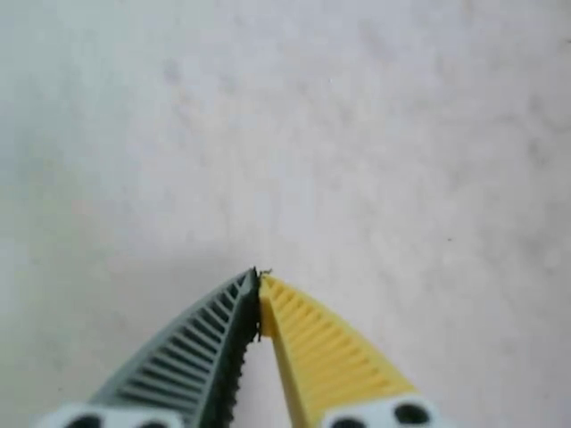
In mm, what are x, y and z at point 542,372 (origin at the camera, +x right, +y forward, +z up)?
(82, 130, -50)

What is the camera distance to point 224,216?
15.2 cm

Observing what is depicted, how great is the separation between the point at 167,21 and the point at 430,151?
0.122 m

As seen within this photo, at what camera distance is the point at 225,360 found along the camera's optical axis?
9.4 centimetres

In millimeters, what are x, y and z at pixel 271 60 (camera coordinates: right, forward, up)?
(-6, 163, 63)

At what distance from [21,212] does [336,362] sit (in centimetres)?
14.1

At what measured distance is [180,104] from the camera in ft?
0.535

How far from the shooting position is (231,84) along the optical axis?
162mm

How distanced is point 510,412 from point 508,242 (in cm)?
5.5

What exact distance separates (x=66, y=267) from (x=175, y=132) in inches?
2.61

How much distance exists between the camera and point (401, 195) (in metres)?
0.146

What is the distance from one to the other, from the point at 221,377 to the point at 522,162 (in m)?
0.124

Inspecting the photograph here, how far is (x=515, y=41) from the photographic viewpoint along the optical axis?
6.01 inches

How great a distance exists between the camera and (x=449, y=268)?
0.139 metres

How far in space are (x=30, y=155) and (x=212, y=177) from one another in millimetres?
78

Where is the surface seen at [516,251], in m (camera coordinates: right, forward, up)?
(0.078, 0.138, -0.012)

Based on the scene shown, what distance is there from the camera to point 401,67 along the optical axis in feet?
0.511

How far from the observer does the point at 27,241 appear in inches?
6.25
